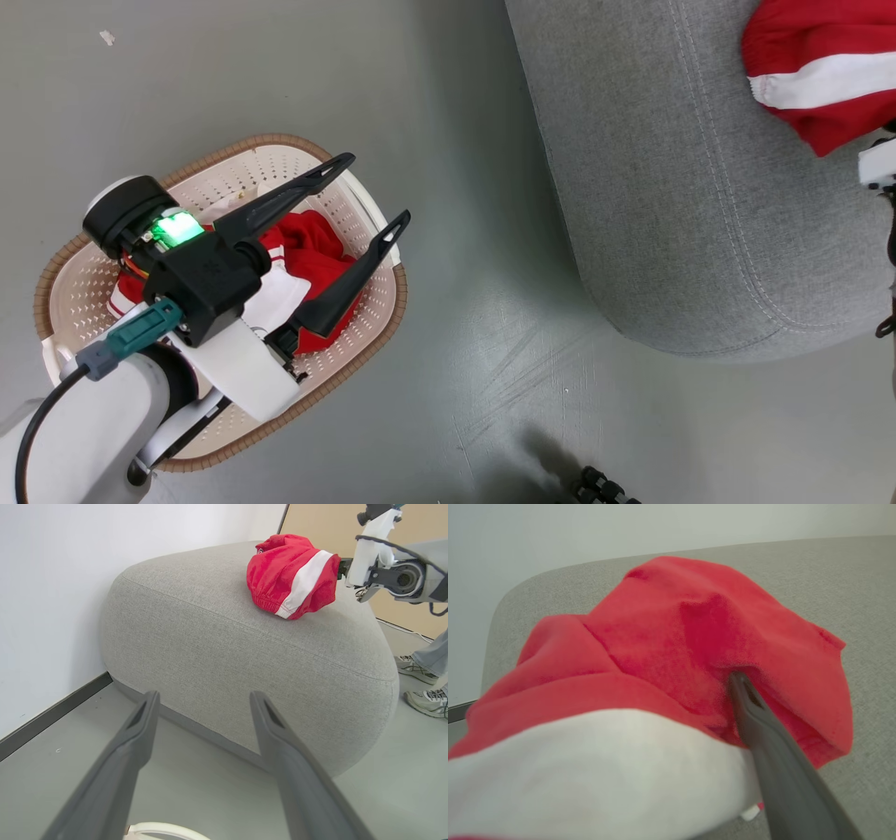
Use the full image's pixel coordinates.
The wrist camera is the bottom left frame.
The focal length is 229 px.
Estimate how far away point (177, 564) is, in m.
0.440
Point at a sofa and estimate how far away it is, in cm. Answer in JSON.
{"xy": [237, 643], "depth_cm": 35.3}
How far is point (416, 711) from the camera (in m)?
0.861
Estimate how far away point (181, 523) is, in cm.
59.8
